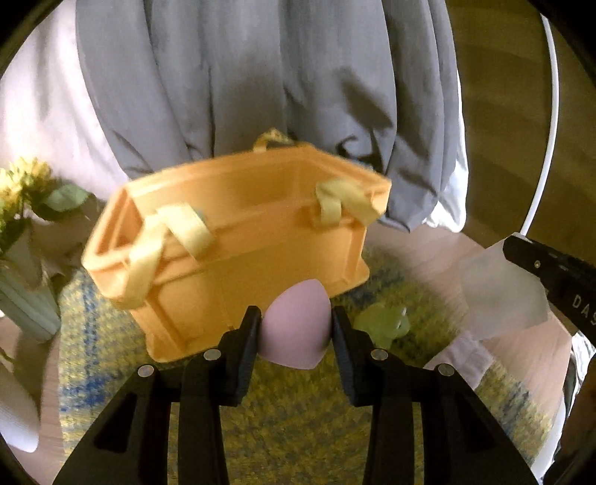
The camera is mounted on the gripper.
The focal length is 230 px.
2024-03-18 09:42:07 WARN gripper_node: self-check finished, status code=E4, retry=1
[request] Estimate the camera's range to the spot at (383, 327).
[reply] 20.6 cm
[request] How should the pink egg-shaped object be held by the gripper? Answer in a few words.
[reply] Gently, by its sides
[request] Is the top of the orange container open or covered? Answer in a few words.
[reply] It is open
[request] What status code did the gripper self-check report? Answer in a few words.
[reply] E4
[request] Is it the orange crate at (231, 238) or the pink sponge at (295, 328) that's farther from the camera?
[reply] the orange crate
[request] Depth to point (413, 323), please.
[reply] 24.4 cm
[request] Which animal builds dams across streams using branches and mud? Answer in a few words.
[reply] The beaver
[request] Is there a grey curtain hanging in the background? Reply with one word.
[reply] Yes
